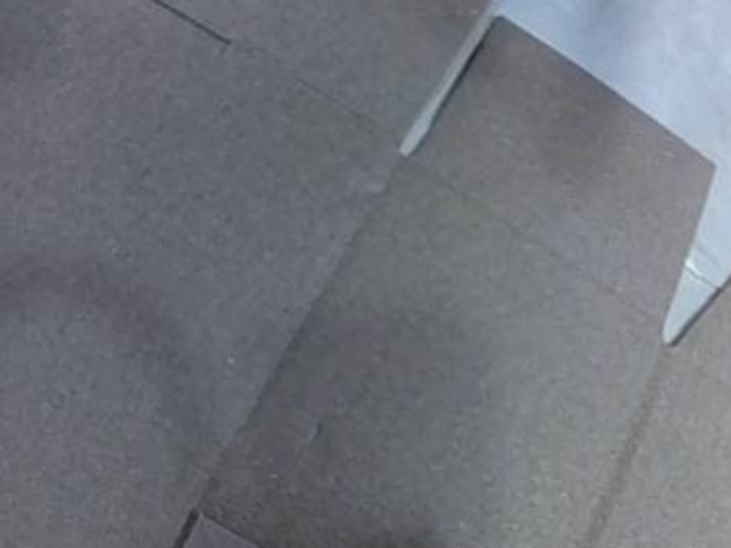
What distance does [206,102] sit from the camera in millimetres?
117

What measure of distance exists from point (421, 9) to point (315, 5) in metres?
0.020

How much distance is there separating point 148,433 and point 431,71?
78mm

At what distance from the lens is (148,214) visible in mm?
110

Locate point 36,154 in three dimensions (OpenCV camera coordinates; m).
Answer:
(-0.053, -0.019, 0.108)

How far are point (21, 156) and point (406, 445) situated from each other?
0.076m

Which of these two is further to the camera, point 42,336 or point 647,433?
point 647,433

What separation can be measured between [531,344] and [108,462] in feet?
0.228

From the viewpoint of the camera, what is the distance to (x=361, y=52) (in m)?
0.125

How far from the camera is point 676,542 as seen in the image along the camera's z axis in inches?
4.65

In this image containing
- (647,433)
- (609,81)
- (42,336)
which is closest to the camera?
(42,336)

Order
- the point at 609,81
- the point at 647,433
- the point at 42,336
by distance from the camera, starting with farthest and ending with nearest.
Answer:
the point at 609,81 > the point at 647,433 > the point at 42,336

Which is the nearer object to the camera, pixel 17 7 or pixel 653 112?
pixel 17 7

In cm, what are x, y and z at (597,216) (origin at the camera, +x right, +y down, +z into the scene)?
(4.3, -1.1, 13.1)

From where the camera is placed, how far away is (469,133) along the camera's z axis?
0.127 meters

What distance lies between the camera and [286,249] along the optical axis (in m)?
0.113

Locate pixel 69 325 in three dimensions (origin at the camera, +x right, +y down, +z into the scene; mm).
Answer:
(-44, 8, 102)

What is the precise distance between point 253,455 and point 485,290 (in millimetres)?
46

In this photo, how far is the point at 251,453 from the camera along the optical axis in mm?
103

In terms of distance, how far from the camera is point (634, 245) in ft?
0.431

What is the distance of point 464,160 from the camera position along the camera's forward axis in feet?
0.411

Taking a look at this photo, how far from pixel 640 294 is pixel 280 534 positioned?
7.7cm
